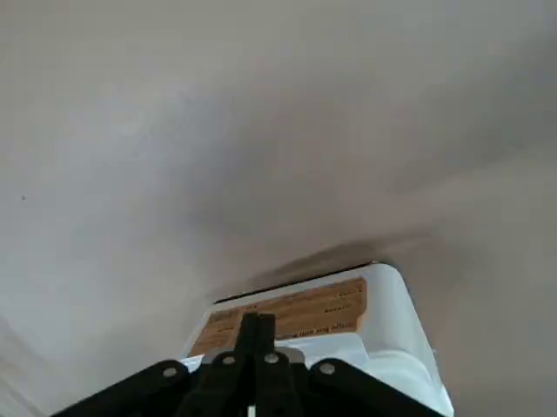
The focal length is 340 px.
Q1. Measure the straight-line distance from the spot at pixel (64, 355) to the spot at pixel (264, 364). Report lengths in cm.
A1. 48.2 centimetres

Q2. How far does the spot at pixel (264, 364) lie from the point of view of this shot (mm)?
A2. 106 millimetres

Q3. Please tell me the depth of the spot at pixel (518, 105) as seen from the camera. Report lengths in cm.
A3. 21.3 centimetres

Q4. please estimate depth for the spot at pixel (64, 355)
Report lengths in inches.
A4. 18.1 inches

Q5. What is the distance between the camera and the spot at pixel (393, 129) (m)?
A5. 0.235 metres

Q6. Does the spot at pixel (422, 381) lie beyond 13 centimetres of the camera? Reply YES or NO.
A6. YES

